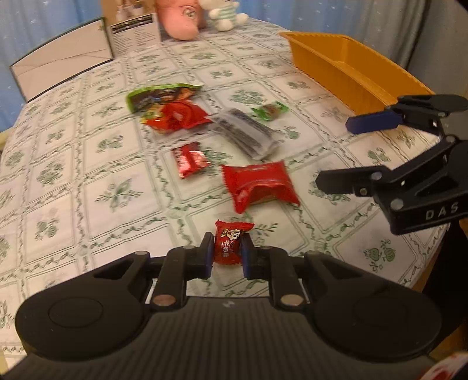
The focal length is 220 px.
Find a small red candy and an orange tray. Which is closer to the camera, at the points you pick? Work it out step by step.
Small red candy: pixel (254, 184), depth ≈ 18.0 cm
Orange tray: pixel (373, 79), depth ≈ 35.8 cm
Compare the depths: 18.0 < 35.8
Closer: small red candy
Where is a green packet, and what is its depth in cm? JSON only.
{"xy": [140, 99], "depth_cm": 26.2}
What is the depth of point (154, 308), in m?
0.06
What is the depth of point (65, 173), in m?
0.22
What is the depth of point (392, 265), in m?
0.16
